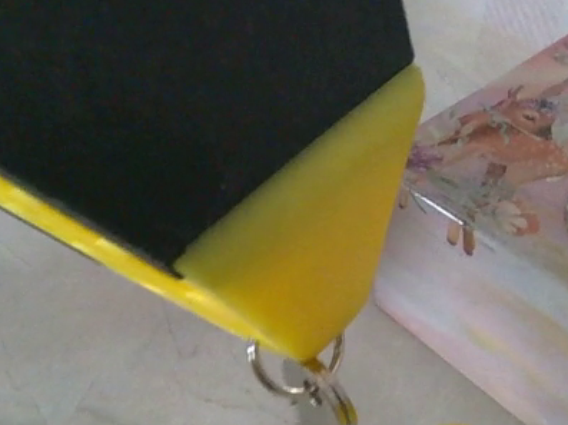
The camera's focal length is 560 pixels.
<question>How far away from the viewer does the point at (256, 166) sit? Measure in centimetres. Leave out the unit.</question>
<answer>5.3</answer>
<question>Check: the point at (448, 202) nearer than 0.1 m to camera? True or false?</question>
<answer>false</answer>
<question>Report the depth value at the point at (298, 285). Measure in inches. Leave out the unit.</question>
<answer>2.5</answer>
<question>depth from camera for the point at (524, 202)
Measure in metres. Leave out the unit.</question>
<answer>0.203</answer>
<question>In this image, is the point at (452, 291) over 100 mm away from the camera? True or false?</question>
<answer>true</answer>
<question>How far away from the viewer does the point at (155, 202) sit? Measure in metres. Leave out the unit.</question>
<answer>0.048</answer>
